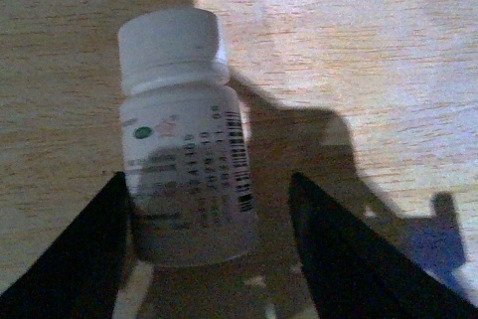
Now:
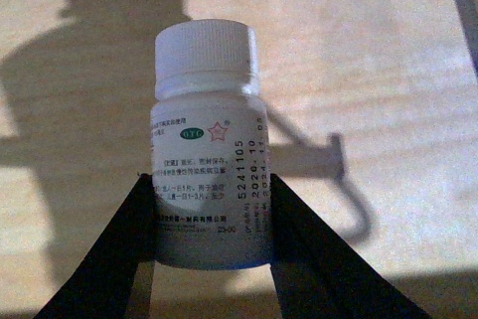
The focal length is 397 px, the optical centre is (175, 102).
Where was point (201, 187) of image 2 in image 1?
moved
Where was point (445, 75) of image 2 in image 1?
out of view
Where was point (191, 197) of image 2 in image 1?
moved
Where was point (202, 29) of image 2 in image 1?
moved
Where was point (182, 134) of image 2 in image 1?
moved
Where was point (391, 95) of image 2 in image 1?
out of view
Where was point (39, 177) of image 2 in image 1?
out of view
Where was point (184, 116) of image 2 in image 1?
moved
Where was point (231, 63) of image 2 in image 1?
moved
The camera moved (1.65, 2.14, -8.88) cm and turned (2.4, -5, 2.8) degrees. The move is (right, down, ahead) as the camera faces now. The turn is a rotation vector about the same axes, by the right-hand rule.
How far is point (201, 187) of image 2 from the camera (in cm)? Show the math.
Same point in image 1: it moved, so can't triangulate
Estimated depth ~ 8.5 cm
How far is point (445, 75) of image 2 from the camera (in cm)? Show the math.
Same point in image 1: out of view, so can't triangulate
Estimated depth ~ 18.8 cm
